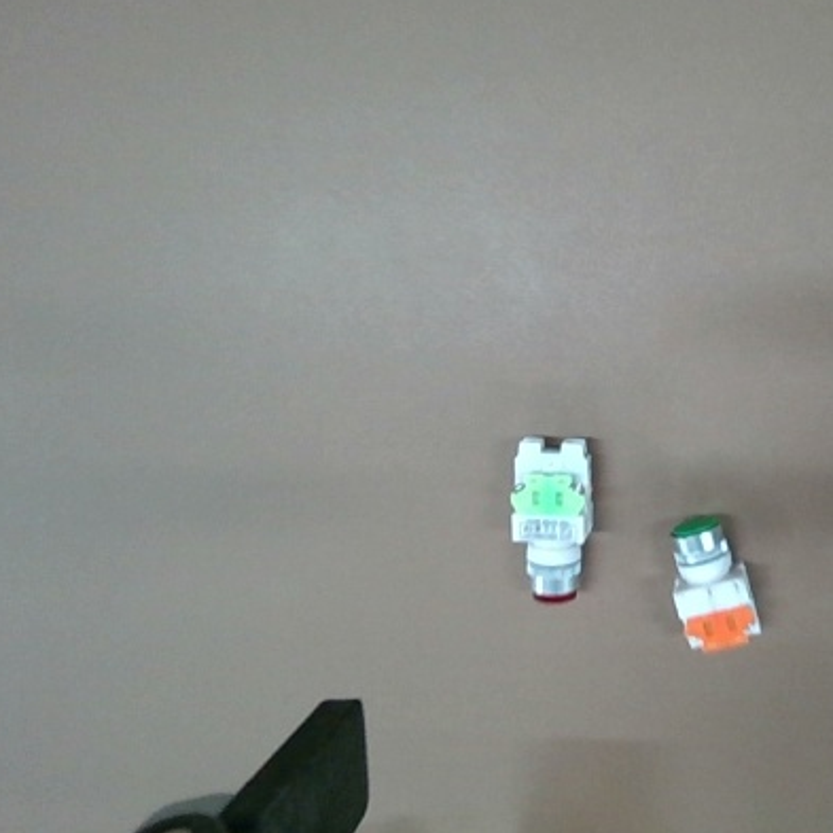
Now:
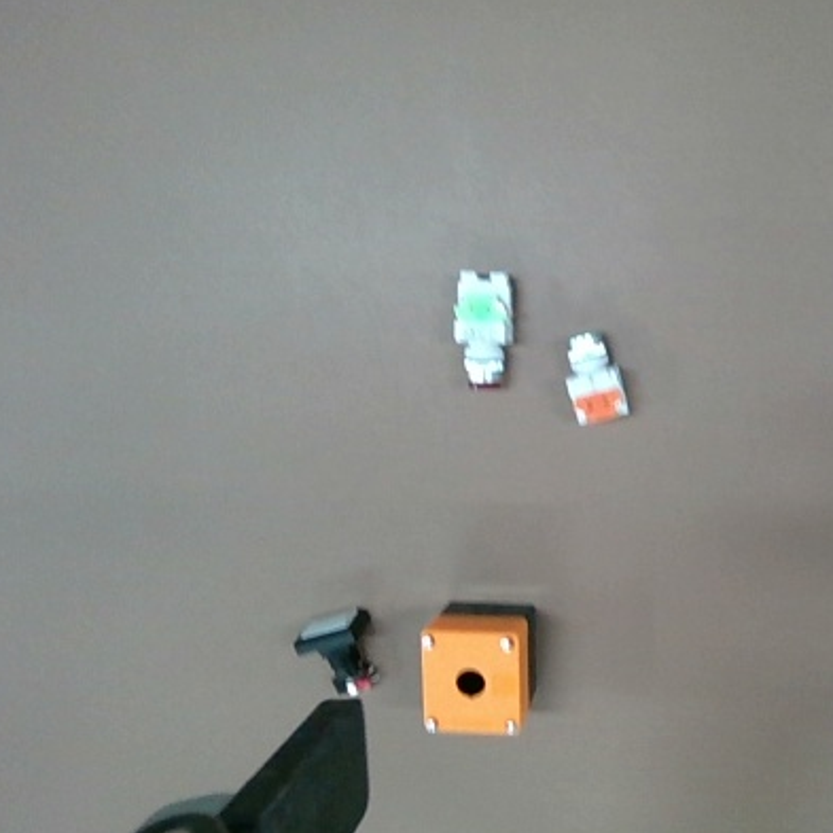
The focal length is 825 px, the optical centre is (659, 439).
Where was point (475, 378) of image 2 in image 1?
[542, 587]
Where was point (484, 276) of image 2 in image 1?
[552, 445]
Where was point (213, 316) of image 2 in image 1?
[180, 494]
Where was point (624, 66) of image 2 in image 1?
[749, 134]
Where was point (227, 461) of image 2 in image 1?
[211, 680]
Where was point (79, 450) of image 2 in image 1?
[18, 665]
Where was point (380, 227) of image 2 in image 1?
[402, 372]
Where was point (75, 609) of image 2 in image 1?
out of view
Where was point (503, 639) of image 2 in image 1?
out of view
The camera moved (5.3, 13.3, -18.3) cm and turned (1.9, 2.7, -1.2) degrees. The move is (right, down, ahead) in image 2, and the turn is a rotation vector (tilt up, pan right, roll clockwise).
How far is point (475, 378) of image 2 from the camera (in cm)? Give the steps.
Match in image 1: (542, 587)
Lens distortion: small
With the camera's turn undone = (542, 587) rotated by (-1.9, -2.7, 1.2) degrees = (498, 614)
Disparity in y = 614 − 378 = 236 px
Pixels from centre = 614 − 439 = 175 px
Depth = (focal length × move down − pixels from centre × move ahead) ÷ disparity = (825 × 13.3 − 175 × (-18.3)) ÷ 236 = (10972.5 − (-3202.5)) ÷ 236 = 14175 ÷ 236 = 60.1 cm
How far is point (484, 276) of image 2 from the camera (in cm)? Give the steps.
Match in image 1: (552, 445)
Lens distortion: small
With the camera's turn undone = (552, 445) rotated by (-1.9, -2.7, 1.2) degrees = (512, 470)
Disparity in y = 470 − 276 = 194 px
Pixels from centre = 470 − 439 = 31 px
Depth = (focal length × move down − pixels from centre × move ahead) ÷ disparity = (825 × 13.3 − 31 × (-18.3)) ÷ 194 = (10972.5 − (-567.3)) ÷ 194 = 11539.8 ÷ 194 = 59.5 cm
